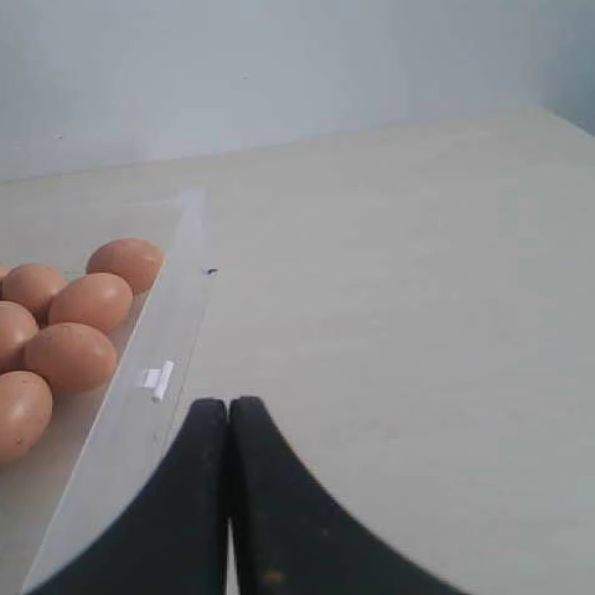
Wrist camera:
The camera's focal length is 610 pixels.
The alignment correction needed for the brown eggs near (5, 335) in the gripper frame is 13cm to the left and 9cm down.
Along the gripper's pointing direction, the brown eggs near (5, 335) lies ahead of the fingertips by 24cm.
